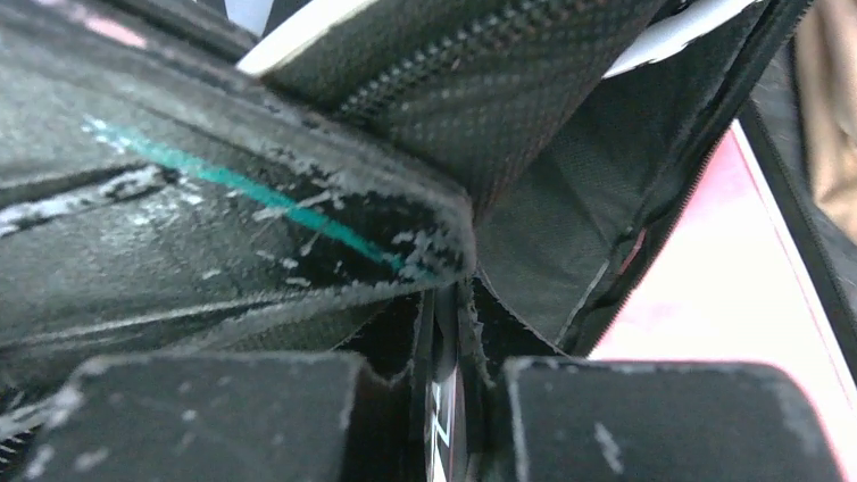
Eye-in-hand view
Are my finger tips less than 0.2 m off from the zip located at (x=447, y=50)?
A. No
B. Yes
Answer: B. Yes
